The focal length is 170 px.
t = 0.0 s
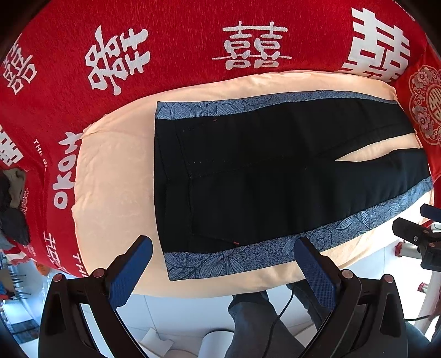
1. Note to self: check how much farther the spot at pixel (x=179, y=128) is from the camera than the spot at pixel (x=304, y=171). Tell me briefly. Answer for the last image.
About 70 mm further away.
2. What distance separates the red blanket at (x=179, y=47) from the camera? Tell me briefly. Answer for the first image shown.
278 mm from the camera.
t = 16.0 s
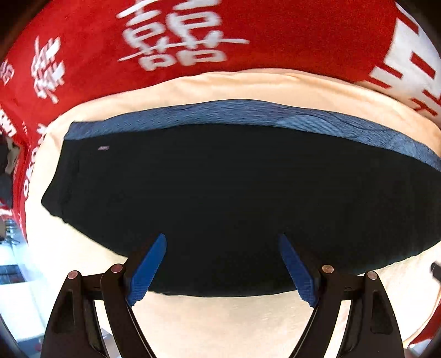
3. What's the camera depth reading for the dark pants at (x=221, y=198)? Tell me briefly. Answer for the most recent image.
191 mm.
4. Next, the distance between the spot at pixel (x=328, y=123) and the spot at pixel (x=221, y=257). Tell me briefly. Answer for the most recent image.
About 216 mm apart.
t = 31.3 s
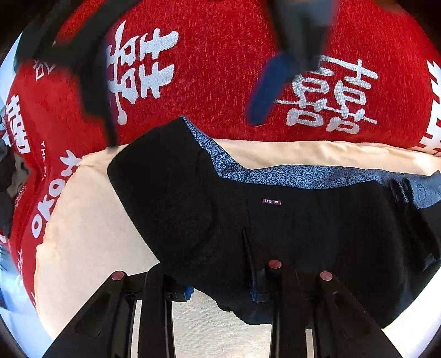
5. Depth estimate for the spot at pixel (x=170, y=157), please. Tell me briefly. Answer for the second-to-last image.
Around 219 mm.
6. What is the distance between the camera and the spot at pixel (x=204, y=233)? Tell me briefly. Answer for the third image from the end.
Close to 290 mm.
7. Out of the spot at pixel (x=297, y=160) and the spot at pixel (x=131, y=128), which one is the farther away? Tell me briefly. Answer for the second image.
My answer is the spot at pixel (x=131, y=128).
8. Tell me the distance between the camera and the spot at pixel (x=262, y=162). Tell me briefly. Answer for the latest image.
263 mm or so.
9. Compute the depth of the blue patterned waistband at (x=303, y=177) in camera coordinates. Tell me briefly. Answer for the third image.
I'd estimate 207 mm.
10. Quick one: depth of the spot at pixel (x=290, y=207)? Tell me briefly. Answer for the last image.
That's 189 mm.
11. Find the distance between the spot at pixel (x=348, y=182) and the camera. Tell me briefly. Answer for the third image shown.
Somewhere near 193 mm.
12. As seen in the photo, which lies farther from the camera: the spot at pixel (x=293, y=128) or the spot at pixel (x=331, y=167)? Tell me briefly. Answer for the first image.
That would be the spot at pixel (x=293, y=128).
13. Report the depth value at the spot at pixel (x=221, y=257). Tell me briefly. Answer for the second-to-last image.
Somewhere near 166 mm.
